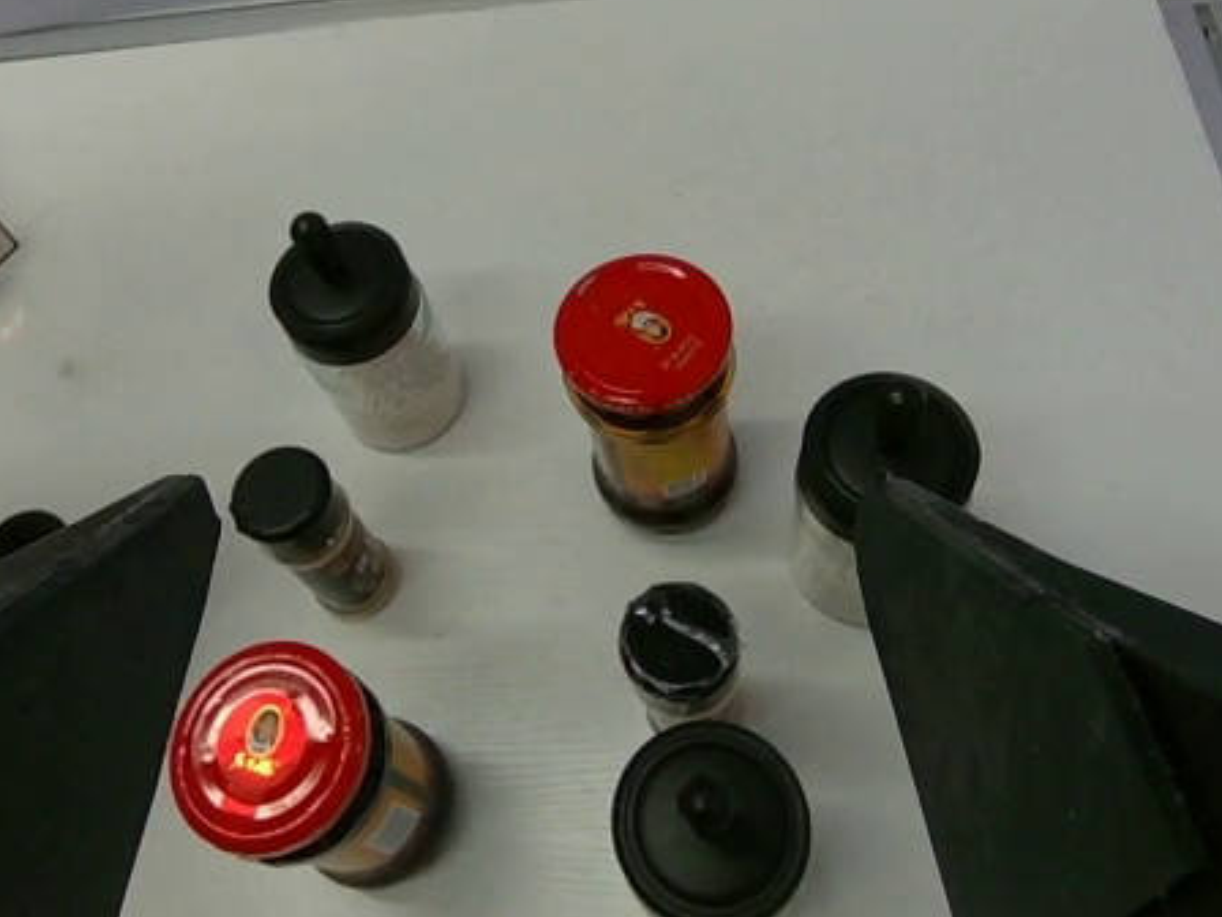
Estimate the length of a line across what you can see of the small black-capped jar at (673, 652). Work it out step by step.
Physical span ~ 4.0 cm
Edge pixels: (623, 663), (740, 638)
Apparent span = sqrt((740 - 623)**2 + (663 - 638)**2) = 120 px
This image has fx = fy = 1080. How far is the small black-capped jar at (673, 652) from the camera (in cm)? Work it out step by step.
Depth = focal length * physical span / apparent span = 1080 * 4.0 / 120 = 36.0 cm
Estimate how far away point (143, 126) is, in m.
0.692
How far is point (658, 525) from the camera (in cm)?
47.8
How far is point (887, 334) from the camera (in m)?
0.523
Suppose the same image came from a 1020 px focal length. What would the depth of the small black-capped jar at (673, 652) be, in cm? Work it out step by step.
Depth = focal length * physical span / apparent span = 1020 * 4.0 / 120 = 34.0 cm
